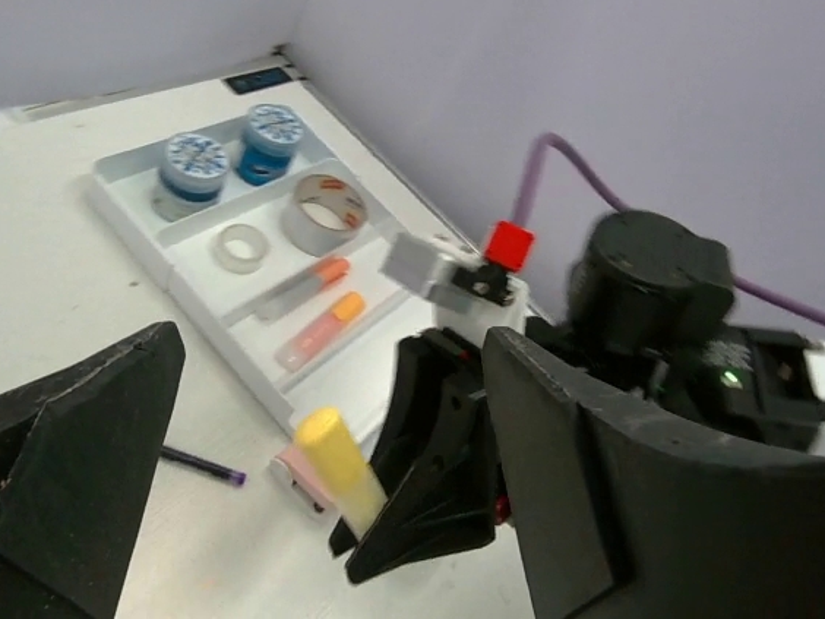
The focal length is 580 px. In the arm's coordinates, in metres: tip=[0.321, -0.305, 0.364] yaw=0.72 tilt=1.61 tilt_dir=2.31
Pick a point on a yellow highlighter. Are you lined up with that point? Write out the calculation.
Yellow highlighter: pixel (324, 439)
Going straight down, the gripper lands at: (138, 607)
Error right in the picture ≈ 0.040 m
Error up in the picture ≈ 0.027 m
Picture right, in the arm's axes = (cos(yaw), sin(yaw)) = (cos(0.72), sin(0.72)) = (0.752, 0.659)
Picture up, in the arm's axes = (-sin(yaw), cos(yaw)) = (-0.659, 0.752)
Move = error right × picture right + error up × picture up = 0.040 × (0.752, 0.659) + 0.027 × (-0.659, 0.752) = (0.012, 0.047) m
Goal = tip + move = (0.321, -0.305) + (0.012, 0.047) = (0.333, -0.258) m
Distance to move = √(0.012² + 0.047²) = 0.049 m
Lined up (within 0.02 m)? 0.049 ≥ 0.02, so no
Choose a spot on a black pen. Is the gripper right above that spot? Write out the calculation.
Black pen: pixel (233, 476)
Going straight down, the gripper lands at: (138, 607)
Error right in the picture ≈ 0.049 m
Error up in the picture ≈ 0.095 m
Picture right, in the arm's axes = (cos(yaw), sin(yaw)) = (cos(0.72), sin(0.72)) = (0.752, 0.659)
Picture up, in the arm's axes = (-sin(yaw), cos(yaw)) = (-0.659, 0.752)
Move = error right × picture right + error up × picture up = 0.049 × (0.752, 0.659) + 0.095 × (-0.659, 0.752) = (-0.026, 0.104) m
Goal = tip + move = (0.321, -0.305) + (-0.026, 0.104) = (0.295, -0.201) m
Distance to move = √((-0.026)² + 0.104²) = 0.107 m
Lined up (within 0.02 m)? 0.107 ≥ 0.02, so no
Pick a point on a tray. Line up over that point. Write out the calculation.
Tray: pixel (350, 376)
Going straight down, the gripper lands at: (138, 607)
Error right in the picture ≈ 0.148 m
Error up in the picture ≈ 0.211 m
Picture right, in the arm's axes = (cos(yaw), sin(yaw)) = (cos(0.72), sin(0.72)) = (0.752, 0.659)
Picture up, in the arm's axes = (-sin(yaw), cos(yaw)) = (-0.659, 0.752)
Move = error right × picture right + error up × picture up = 0.148 × (0.752, 0.659) + 0.211 × (-0.659, 0.752) = (-0.028, 0.256) m
Goal = tip + move = (0.321, -0.305) + (-0.028, 0.256) = (0.293, -0.049) m
Distance to move = √((-0.028)² + 0.256²) = 0.258 m
Lined up to begin with (within 0.02 m)? 0.258 ≥ 0.02, so no
